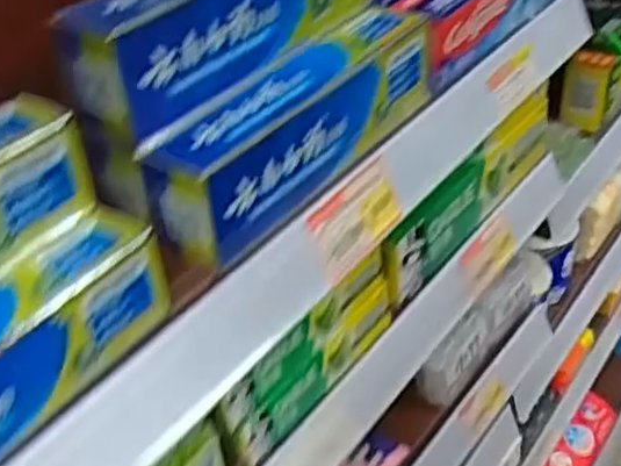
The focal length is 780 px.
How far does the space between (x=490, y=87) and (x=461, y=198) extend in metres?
0.09

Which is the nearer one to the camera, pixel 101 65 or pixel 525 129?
pixel 101 65

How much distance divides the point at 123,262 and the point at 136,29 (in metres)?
0.10

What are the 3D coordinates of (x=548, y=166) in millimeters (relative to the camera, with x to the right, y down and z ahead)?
(210, -58, 700)

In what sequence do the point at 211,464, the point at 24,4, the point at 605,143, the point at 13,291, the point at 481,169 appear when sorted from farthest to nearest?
the point at 605,143, the point at 481,169, the point at 24,4, the point at 211,464, the point at 13,291

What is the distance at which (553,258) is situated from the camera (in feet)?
3.22

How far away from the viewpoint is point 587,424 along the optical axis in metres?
1.65

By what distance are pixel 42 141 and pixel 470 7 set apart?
0.965ft

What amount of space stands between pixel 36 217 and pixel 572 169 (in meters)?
0.63

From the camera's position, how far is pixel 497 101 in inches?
20.90

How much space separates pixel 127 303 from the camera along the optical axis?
0.32 meters

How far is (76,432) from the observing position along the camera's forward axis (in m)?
0.31

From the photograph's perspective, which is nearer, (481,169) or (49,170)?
(49,170)

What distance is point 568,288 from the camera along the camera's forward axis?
42.43 inches

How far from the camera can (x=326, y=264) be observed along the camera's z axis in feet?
1.35

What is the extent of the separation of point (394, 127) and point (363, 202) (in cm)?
5.4

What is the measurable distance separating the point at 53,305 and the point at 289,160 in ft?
0.46

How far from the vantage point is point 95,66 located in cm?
33.0

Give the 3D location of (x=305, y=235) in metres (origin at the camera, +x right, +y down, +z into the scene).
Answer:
(-0.002, 0.001, 0.400)

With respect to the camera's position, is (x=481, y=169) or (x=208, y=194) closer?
(x=208, y=194)

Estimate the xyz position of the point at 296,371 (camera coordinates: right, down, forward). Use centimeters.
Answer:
(-0.8, 8.3, 47.1)

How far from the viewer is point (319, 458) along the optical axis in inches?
19.25

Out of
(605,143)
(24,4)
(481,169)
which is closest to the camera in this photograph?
(24,4)
